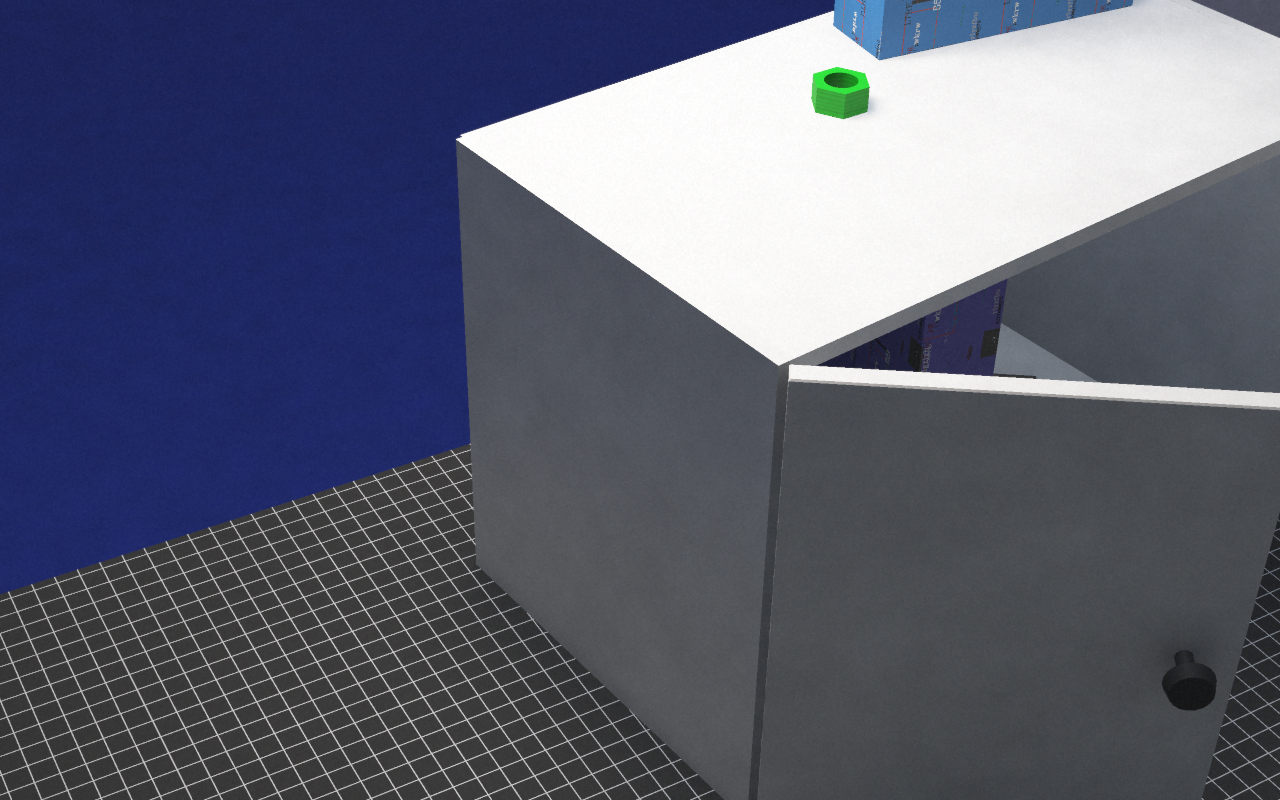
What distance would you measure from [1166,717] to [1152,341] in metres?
0.45

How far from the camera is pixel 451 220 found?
347.5 cm

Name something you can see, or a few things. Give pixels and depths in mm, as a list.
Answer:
- nut (840, 92): 1138 mm

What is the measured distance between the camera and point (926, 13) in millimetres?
1208

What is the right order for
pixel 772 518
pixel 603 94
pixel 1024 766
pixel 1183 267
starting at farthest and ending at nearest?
pixel 1183 267 → pixel 603 94 → pixel 1024 766 → pixel 772 518

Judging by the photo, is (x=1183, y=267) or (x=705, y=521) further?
(x=1183, y=267)

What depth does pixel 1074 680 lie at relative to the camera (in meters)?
1.03

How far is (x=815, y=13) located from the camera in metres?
4.22

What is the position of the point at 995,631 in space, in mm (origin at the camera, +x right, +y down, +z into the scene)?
(189, 123, 1010)

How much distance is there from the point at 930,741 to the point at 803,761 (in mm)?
73

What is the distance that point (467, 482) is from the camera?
54.53 inches

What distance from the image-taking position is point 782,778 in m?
1.09

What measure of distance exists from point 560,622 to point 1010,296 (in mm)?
507

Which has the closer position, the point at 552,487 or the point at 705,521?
the point at 705,521

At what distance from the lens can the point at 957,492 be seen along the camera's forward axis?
0.96m

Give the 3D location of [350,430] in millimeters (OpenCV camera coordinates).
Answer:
(-450, 47, 2955)

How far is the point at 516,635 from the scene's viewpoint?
4.117ft

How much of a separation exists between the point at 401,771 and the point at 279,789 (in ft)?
0.24
